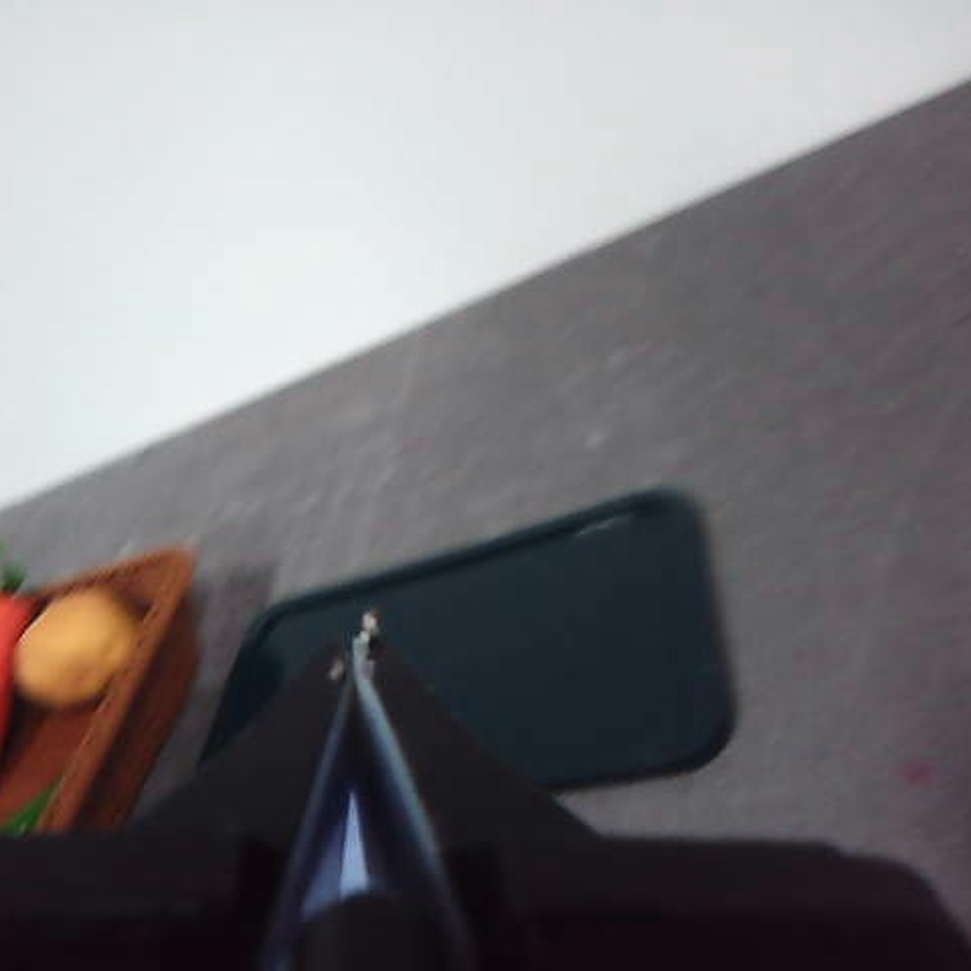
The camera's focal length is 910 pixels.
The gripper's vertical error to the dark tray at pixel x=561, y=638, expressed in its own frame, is 6 inches down.
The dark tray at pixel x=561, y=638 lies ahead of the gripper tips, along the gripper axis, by 10 inches.
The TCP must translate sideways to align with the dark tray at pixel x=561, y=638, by 4 inches to the right.
